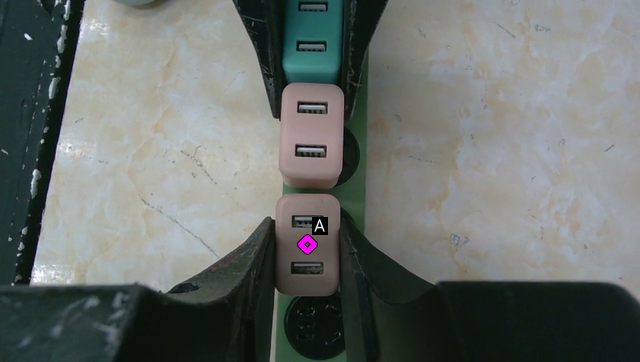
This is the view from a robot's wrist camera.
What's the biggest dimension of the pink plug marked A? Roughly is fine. 4cm
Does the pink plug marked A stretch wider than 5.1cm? No
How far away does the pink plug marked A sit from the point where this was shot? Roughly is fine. 13cm
